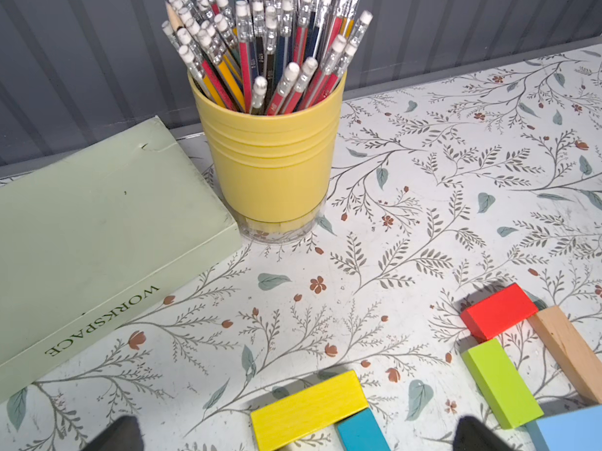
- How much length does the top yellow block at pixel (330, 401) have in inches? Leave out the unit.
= 3.5
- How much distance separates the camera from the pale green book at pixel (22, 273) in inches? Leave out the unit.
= 11.2
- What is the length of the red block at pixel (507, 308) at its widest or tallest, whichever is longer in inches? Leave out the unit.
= 2.5
